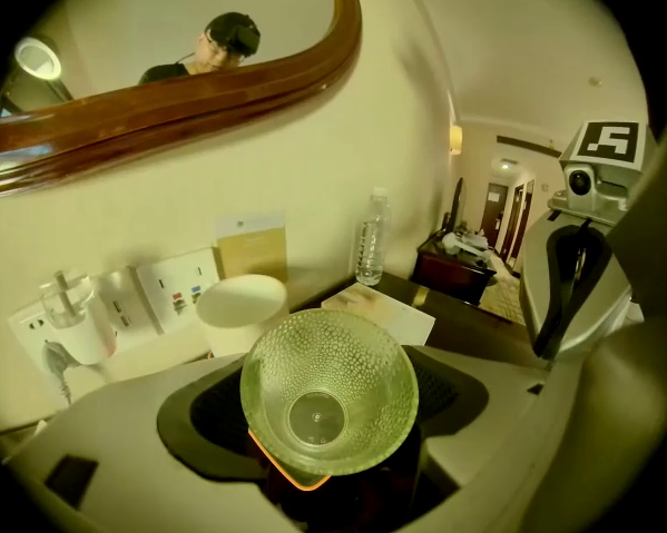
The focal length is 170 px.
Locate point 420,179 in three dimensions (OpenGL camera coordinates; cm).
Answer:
(42.7, 42.5, -72.4)

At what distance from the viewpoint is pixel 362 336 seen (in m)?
0.103

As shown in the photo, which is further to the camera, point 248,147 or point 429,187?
point 429,187

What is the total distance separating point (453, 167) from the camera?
186.9 cm

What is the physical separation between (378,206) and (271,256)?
24.1 cm

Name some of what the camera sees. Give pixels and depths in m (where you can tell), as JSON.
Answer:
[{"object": "white mug", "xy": [241, 312]}, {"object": "cup", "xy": [329, 392], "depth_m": 0.102}, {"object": "orange-rimmed tray", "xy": [301, 480]}]

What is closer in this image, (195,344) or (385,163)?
(195,344)

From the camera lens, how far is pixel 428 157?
29.85 inches

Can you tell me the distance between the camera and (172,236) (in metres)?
0.133

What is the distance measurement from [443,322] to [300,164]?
1.240 feet

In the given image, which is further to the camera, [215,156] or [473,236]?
[473,236]

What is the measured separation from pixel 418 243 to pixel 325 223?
3.004ft

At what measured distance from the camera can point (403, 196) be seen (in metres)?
0.594

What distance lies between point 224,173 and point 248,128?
0.211 ft

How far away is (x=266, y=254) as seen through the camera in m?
0.234

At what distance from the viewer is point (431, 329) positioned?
0.878 feet

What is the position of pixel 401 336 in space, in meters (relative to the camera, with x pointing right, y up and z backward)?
(0.103, -0.106, -0.235)

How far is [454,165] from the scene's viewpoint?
6.234ft
